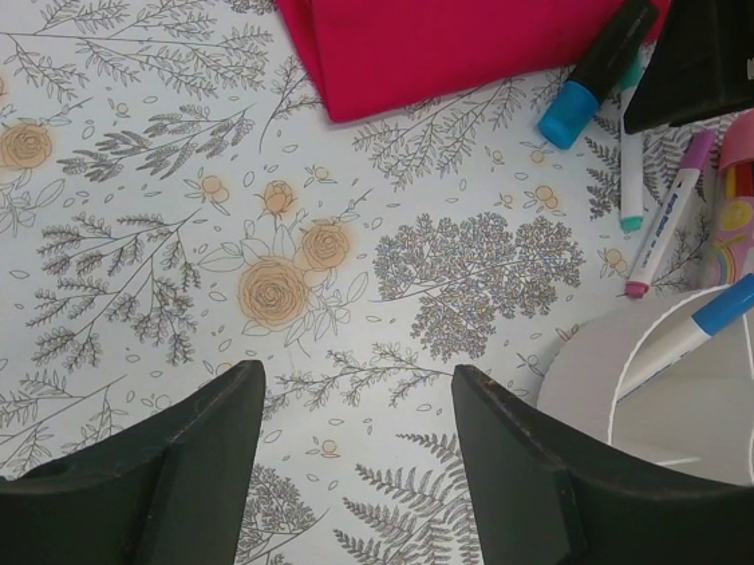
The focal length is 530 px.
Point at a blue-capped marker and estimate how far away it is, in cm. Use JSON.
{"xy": [591, 82], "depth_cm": 31.8}
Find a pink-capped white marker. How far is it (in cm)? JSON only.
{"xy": [659, 238], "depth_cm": 32.4}
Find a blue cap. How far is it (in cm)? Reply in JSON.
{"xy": [749, 292], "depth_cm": 22.3}
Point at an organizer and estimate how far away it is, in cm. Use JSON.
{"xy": [718, 417], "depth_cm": 21.9}
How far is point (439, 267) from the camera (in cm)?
31.4
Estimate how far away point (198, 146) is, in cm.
30.3
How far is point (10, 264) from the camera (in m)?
0.283
